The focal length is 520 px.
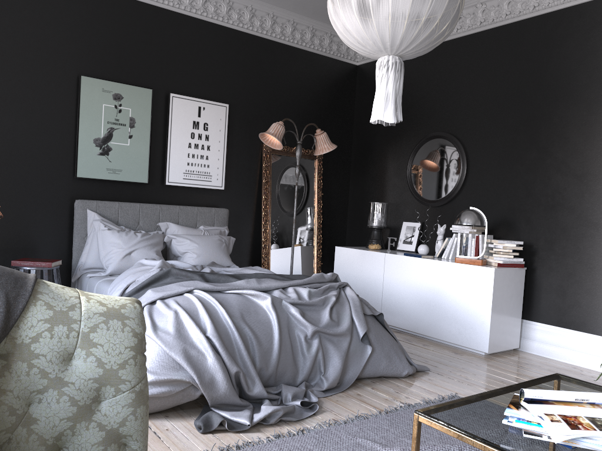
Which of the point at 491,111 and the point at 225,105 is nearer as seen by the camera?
the point at 491,111

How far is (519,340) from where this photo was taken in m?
5.49

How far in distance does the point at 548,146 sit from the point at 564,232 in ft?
2.96

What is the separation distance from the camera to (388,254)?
20.3 ft

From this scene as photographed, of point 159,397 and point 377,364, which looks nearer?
point 159,397

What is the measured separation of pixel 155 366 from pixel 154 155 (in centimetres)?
335

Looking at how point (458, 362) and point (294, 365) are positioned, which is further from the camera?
point (458, 362)

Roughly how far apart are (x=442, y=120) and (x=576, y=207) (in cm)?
198

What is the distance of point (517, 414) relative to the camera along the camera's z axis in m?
1.83

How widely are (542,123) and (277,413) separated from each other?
4110 millimetres

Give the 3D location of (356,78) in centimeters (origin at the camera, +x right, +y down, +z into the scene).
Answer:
(82, -233, 769)

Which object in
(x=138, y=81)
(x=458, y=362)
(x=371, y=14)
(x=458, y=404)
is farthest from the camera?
(x=138, y=81)

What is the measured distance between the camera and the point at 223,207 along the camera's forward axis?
6.55 m

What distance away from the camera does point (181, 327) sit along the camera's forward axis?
338 cm

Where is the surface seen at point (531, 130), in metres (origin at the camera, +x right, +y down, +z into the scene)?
(2.43, -1.12, 5.49)

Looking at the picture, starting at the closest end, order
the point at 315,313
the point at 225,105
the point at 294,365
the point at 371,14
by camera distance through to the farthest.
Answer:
1. the point at 371,14
2. the point at 294,365
3. the point at 315,313
4. the point at 225,105

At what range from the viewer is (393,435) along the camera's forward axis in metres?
3.13

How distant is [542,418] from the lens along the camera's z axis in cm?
178

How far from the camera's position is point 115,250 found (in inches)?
201

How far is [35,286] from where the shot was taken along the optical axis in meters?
1.73

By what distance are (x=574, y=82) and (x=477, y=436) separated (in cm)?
450

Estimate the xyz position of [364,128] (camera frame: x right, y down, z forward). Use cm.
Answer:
(92, -156, 753)

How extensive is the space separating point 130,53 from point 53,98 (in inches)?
38.3
